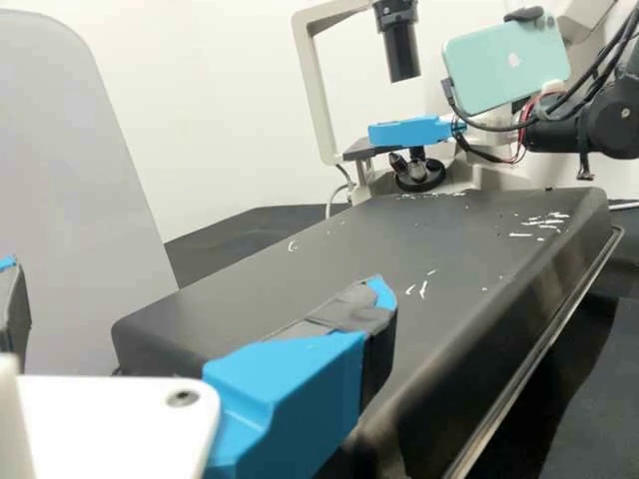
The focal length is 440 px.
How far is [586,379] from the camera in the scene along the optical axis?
31.9 centimetres

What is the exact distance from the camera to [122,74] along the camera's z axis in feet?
3.626

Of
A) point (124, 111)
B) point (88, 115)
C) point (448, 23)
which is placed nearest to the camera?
point (88, 115)

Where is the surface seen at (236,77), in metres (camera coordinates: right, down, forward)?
(-0.220, -0.443, 1.215)

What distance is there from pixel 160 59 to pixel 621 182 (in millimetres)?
1065

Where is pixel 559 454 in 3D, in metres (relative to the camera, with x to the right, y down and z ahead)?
(0.142, 0.125, 0.266)

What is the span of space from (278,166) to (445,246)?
0.942m

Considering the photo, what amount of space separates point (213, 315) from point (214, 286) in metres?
0.065

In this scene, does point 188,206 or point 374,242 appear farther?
point 188,206

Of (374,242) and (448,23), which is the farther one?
(448,23)

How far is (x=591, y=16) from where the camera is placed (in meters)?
0.543

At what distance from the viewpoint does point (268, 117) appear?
1198 mm

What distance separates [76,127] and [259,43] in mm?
870

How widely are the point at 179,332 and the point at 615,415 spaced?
284 millimetres

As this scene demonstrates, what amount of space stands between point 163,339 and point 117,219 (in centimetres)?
14.3

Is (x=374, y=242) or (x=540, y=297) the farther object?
(x=374, y=242)

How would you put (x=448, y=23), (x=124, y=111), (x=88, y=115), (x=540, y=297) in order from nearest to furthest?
(x=540, y=297), (x=88, y=115), (x=448, y=23), (x=124, y=111)

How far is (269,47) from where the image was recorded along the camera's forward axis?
1120 millimetres

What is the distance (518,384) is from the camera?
0.247 meters

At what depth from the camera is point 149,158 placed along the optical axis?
115.9 centimetres

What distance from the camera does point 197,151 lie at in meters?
1.249

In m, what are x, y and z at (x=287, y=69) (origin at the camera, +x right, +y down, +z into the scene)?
(-0.075, -0.425, 1.109)

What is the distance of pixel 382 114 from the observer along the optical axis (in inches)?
37.79
